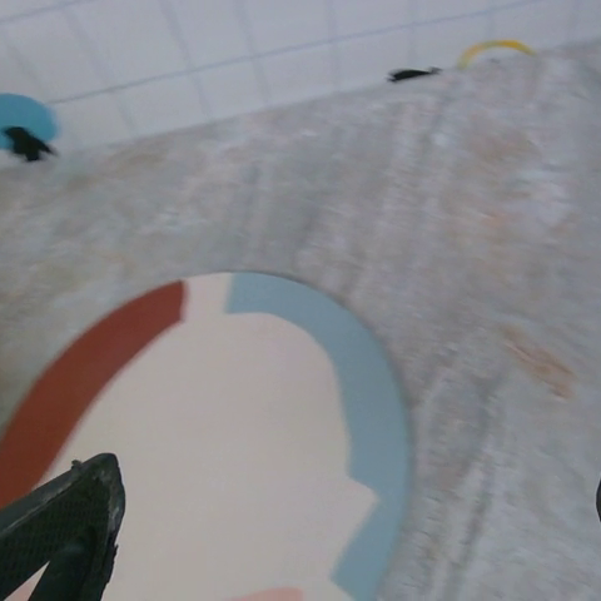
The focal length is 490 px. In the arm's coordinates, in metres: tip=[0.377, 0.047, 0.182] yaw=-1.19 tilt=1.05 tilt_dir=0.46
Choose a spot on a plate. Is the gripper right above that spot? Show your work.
Plate: at (198, 440)
Where the gripper would land: (413, 569)
Error right in the picture ≈ -0.121 m
Error up in the picture ≈ 0.069 m
Picture right, in the arm's axes = (cos(yaw), sin(yaw)) = (cos(-1.19), sin(-1.19)) = (0.372, -0.928)
Picture up, in the arm's axes = (-sin(yaw), cos(yaw)) = (0.928, 0.372)
Move = error right × picture right + error up × picture up = -0.121 × (0.372, -0.928) + 0.069 × (0.928, 0.372) = (0.019, 0.138) m
Target = tip + move = (0.377, 0.047) + (0.019, 0.138) = (0.396, 0.185) m
Length of the move = √(0.019² + 0.138²) = 0.139 m
Lined up (within 0.02 m)? 0.139 ≥ 0.02, so no
